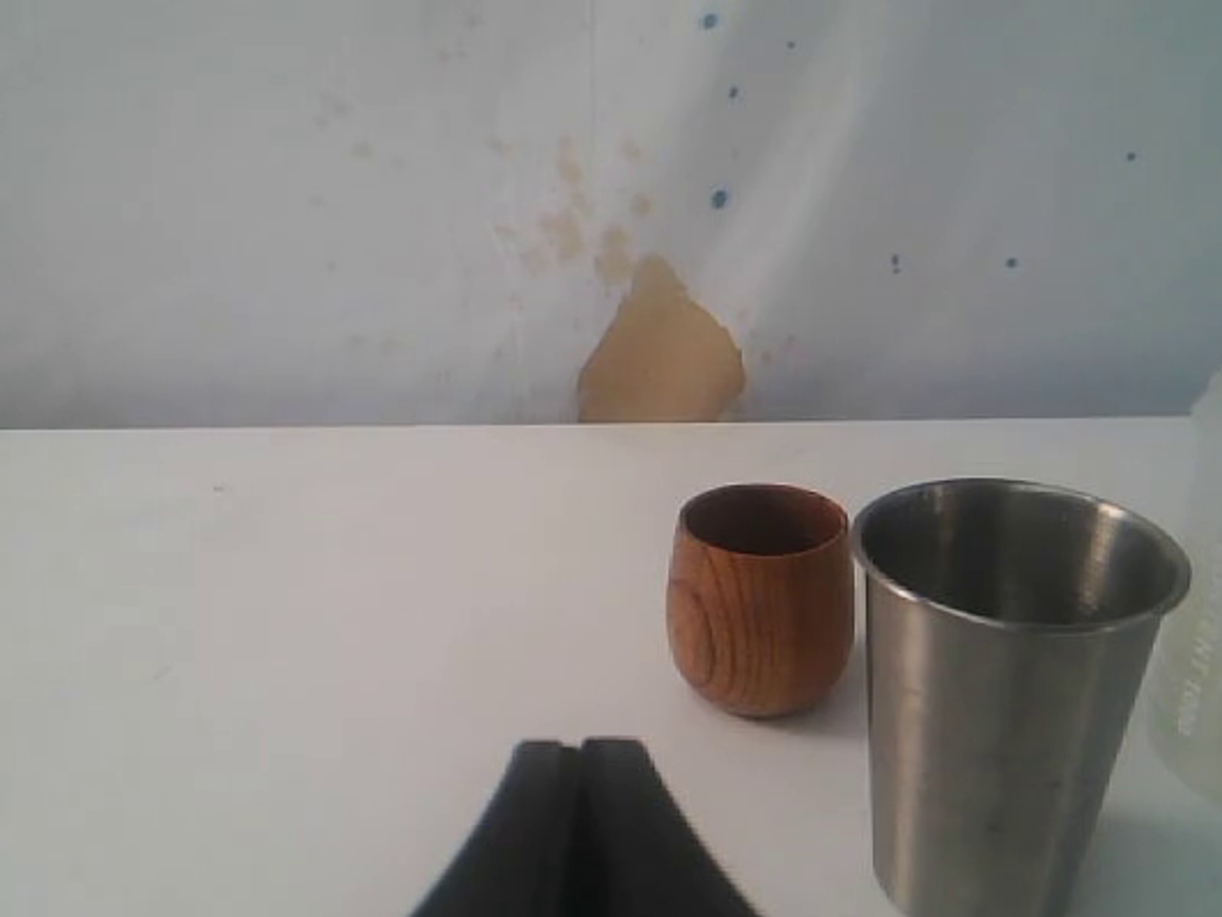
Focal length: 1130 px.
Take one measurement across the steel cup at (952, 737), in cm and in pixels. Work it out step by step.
Real span ≈ 13.6 cm
Edge pixels: (891, 899), (1048, 486)
Apparent span = √((1048 - 891)² + (899 - 486)²) = 442 px
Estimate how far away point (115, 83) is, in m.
0.67
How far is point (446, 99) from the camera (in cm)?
66.8
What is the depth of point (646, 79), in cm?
65.9
